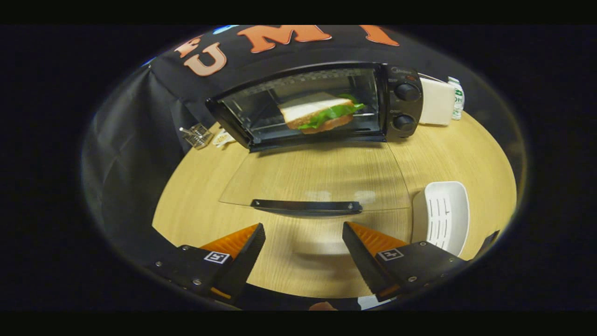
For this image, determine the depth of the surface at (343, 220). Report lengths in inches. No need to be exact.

roughly 8 inches

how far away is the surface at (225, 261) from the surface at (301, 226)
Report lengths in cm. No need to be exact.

roughly 16 centimeters

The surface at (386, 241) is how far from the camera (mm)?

roughly 96 millimeters

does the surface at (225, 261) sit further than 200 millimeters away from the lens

no

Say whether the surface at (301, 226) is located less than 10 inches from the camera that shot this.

yes

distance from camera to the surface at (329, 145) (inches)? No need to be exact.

roughly 12 inches

